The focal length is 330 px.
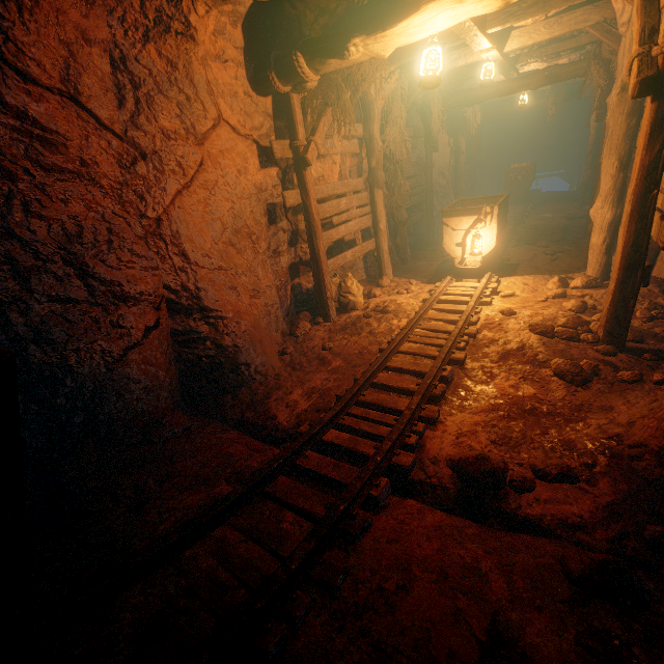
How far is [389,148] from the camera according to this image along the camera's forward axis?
7586mm

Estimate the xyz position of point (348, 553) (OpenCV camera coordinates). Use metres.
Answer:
(0.10, 1.40, 2.10)

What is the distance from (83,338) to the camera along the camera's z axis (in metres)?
3.30

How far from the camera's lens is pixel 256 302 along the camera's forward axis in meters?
5.26

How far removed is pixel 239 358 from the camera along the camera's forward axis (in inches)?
178

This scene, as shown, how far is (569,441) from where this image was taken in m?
2.88

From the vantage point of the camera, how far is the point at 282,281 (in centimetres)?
606

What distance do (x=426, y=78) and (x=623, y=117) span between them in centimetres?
360

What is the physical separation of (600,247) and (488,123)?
54.6 ft

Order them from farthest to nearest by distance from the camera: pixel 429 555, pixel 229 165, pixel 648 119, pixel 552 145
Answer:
pixel 552 145 → pixel 229 165 → pixel 648 119 → pixel 429 555

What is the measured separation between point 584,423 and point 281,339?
4.30 meters

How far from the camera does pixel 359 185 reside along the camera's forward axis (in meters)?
7.00

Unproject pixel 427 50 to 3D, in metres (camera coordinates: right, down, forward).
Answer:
(1.02, -2.98, 3.51)

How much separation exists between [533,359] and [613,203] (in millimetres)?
3402

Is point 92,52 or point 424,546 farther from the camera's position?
point 92,52

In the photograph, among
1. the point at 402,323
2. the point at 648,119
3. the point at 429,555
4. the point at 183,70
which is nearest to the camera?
the point at 429,555

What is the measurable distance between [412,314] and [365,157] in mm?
4142

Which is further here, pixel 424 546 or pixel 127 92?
pixel 127 92

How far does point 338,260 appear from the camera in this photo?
6.64 m

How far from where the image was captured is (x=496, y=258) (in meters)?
7.37

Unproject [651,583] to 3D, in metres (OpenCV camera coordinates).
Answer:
(1.81, 1.43, 1.88)

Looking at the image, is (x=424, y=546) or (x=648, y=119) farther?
(x=648, y=119)

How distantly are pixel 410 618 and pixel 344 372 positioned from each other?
3.07 meters
